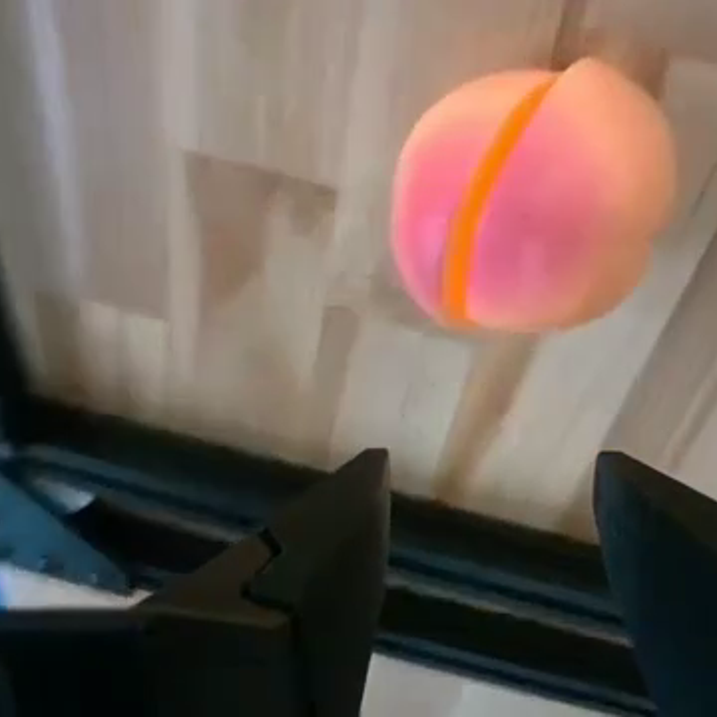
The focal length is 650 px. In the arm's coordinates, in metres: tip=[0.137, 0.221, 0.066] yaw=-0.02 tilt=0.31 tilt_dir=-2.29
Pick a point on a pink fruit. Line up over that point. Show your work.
Pink fruit: at (534, 176)
Going straight down, the gripper lands at: (530, 288)
Offset right in the image ≈ 0.001 m
Offset up in the image ≈ 0.042 m
Image right, in the arm's axes = (cos(yaw), sin(yaw)) = (cos(-0.02), sin(-0.02)) = (1.000, -0.020)
Image up, in the arm's axes = (-sin(yaw), cos(yaw)) = (0.020, 1.000)
Move = offset right × image right + offset up × image up = 0.001 × (1.000, -0.020) + 0.042 × (0.020, 1.000) = (0.002, 0.042) m
Target = tip + move = (0.137, 0.221) + (0.002, 0.042) = (0.139, 0.263) m
Distance to move = √(0.002² + 0.042²) = 0.042 m
Already lined up (within 0.02 m)? 0.042 ≥ 0.02, so no
